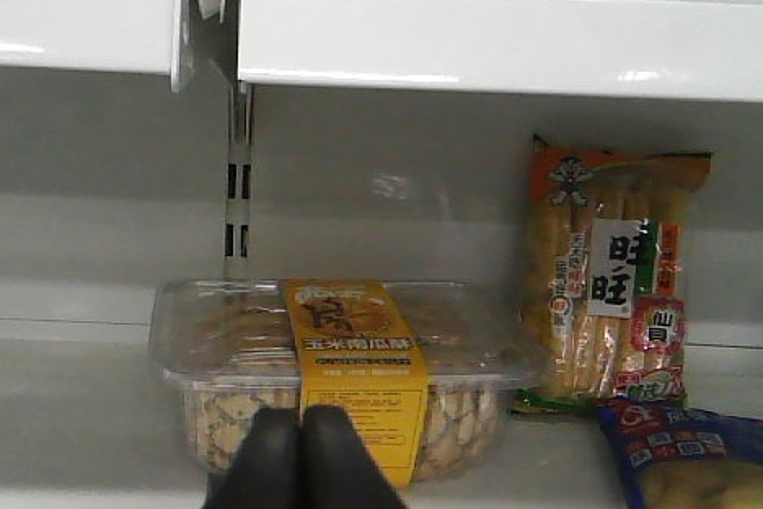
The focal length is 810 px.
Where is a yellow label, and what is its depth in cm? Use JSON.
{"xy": [362, 364], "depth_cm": 45.4}
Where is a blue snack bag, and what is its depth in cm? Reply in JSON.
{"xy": [726, 506], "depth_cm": 43.7}
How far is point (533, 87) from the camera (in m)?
0.23
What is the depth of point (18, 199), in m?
0.63
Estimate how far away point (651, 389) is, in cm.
58.2
